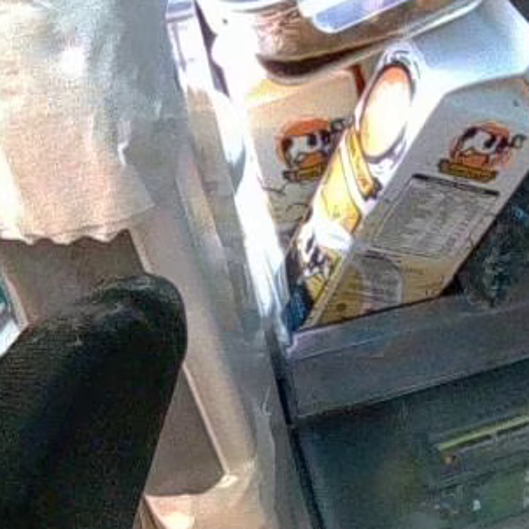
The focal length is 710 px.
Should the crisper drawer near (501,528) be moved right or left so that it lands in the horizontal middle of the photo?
left
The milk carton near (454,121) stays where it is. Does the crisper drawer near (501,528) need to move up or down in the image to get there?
up
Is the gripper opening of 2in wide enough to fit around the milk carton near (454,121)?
No.
